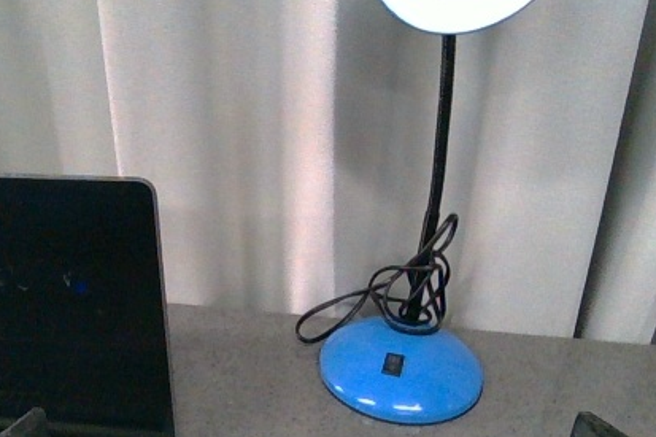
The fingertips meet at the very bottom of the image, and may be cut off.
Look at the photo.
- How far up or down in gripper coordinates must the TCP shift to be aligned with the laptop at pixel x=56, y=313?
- down: 15.0cm
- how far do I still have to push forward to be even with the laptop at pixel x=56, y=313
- 26.7cm
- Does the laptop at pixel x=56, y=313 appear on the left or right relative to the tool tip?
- left
